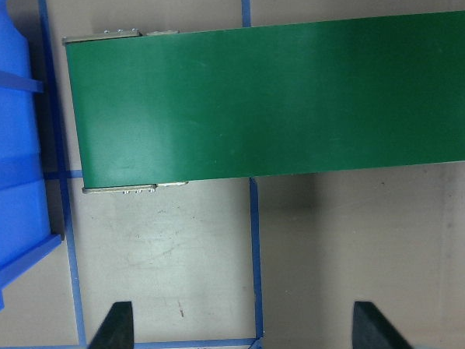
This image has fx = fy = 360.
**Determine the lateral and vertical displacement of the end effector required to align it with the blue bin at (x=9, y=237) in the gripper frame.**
Left by 0.230 m; down by 0.027 m.

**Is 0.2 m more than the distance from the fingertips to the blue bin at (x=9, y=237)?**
No.

